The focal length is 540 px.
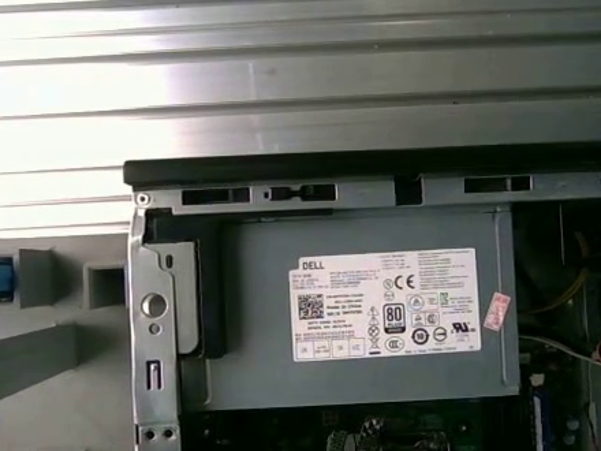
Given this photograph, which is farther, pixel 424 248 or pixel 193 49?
pixel 193 49

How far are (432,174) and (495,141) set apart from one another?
0.19 meters

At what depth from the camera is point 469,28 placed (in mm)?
384

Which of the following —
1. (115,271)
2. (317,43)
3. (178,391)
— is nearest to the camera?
(178,391)

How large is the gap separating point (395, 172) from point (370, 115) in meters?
0.18

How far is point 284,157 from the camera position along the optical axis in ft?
0.70

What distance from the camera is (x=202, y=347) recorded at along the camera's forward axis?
0.21 metres

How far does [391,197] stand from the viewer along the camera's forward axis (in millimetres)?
212

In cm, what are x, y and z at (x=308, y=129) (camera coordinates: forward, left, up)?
(38.2, -0.6, 6.7)

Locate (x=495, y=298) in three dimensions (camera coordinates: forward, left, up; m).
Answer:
(0.218, -0.080, -0.030)

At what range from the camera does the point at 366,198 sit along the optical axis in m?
0.21

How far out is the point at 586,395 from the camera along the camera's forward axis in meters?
0.36

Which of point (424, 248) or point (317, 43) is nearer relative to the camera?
point (424, 248)

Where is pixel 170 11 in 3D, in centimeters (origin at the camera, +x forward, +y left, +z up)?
(39.0, 9.2, 15.1)

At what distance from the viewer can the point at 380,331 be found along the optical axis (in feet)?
0.72

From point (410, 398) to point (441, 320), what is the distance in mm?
34

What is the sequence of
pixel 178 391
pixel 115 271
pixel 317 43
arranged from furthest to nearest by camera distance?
1. pixel 317 43
2. pixel 115 271
3. pixel 178 391

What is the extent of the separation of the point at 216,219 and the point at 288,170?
35 mm

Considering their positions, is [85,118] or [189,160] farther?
[85,118]

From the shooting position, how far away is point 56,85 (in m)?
0.39

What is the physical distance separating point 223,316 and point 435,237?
9.2 centimetres

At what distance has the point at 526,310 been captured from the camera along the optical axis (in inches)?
14.12

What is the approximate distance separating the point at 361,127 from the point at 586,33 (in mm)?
177
